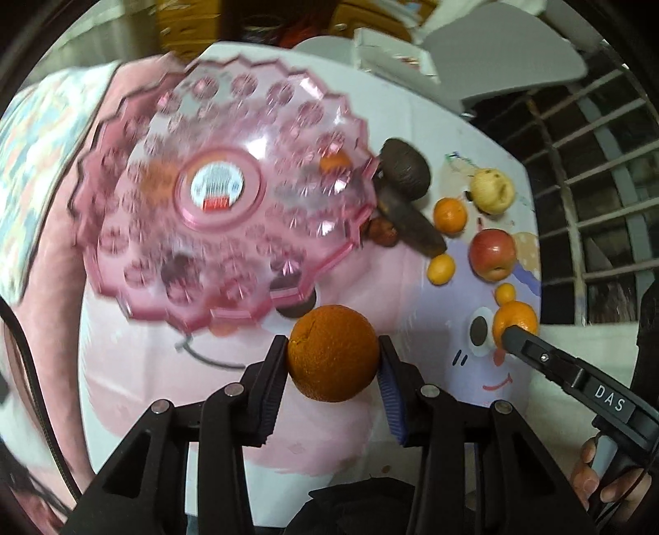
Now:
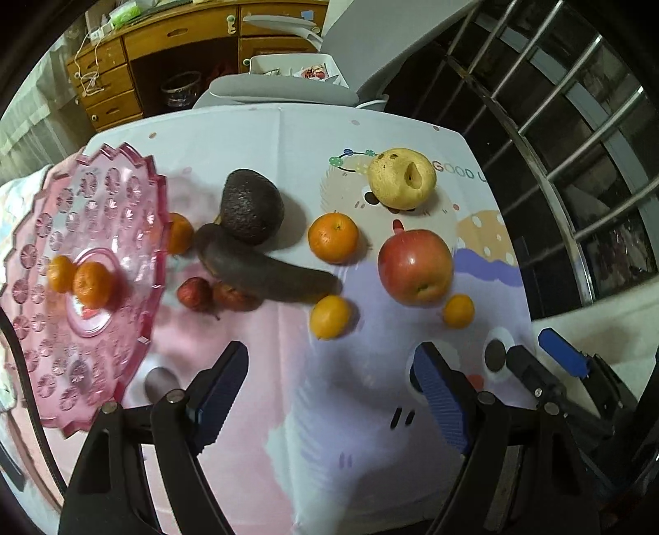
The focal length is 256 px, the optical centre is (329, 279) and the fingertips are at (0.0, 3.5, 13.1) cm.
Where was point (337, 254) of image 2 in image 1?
[453, 228]
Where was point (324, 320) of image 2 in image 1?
[440, 271]
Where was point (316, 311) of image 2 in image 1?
[436, 263]
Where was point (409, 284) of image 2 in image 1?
[490, 264]
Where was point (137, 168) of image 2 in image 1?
[323, 99]
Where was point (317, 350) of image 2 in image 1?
[424, 291]
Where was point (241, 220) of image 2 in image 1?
[410, 180]
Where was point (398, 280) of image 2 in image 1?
[484, 259]
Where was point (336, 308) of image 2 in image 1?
[449, 266]
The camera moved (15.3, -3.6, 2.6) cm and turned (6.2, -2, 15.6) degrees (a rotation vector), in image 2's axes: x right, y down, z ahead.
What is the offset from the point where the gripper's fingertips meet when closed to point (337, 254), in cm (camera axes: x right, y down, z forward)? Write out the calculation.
In image 1: (453, 228)
Lens distortion: too large to triangulate
Depth ≈ 21.3 cm
Right of the camera = (x - centre x) · depth / focal length = (337 - 329) · 21.3 / 256 = 0.7 cm
Down from the camera = (y - centre y) · depth / focal length = (254 - 279) · 21.3 / 256 = -2.1 cm
Offset = (right, down, depth) - fingertips = (0.7, -2.1, 21.3) - (0.0, 3.5, 13.1) = (0.7, -5.6, 8.2) cm
Between the fingers? no
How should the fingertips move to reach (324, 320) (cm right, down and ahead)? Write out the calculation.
In image 1: (440, 271)
Lens distortion: too large to triangulate
Depth ≈ 19.4 cm
Right of the camera = (x - centre x) · depth / focal length = (324 - 329) · 19.4 / 256 = -0.4 cm
Down from the camera = (y - centre y) · depth / focal length = (320 - 279) · 19.4 / 256 = 3.1 cm
Offset = (right, down, depth) - fingertips = (-0.4, 3.1, 19.4) - (0.0, 3.5, 13.1) = (-0.4, -0.4, 6.3) cm
Between the fingers? no
